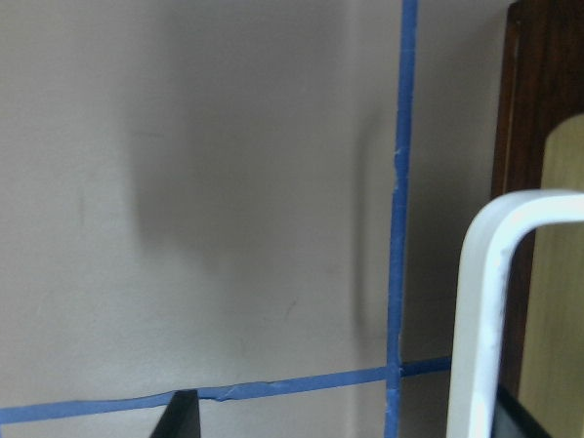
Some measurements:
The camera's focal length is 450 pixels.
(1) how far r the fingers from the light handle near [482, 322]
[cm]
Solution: Distance is 5.7 centimeters.
